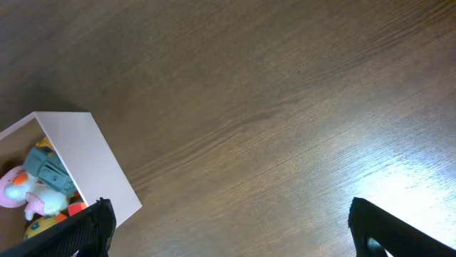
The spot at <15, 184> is 5 centimetres above the tabletop.
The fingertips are 28 centimetres off the tabletop.
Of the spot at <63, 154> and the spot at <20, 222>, the spot at <63, 154> is higher.
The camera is 37 centimetres above the tabletop.
